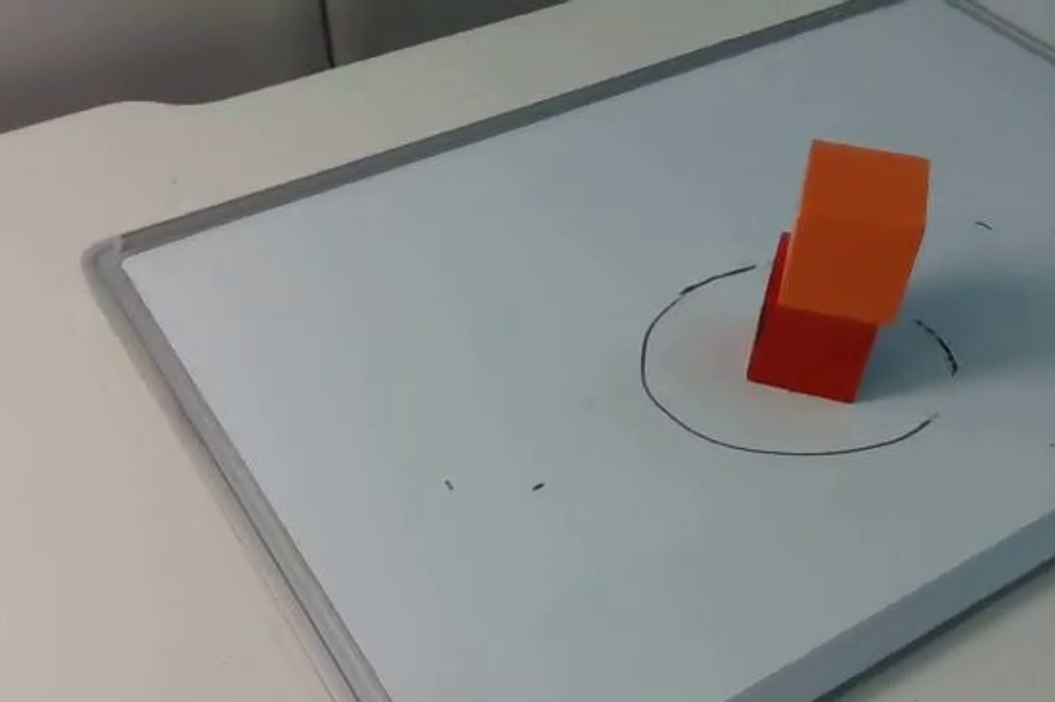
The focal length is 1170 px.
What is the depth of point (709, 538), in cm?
48.8
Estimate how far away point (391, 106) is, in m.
0.710
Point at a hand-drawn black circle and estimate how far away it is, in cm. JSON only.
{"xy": [912, 431], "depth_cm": 53.2}
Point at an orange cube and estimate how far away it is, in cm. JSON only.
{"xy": [860, 220], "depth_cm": 46.8}
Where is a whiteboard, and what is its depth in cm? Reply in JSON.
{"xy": [452, 354], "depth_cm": 55.6}
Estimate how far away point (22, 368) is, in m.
0.550
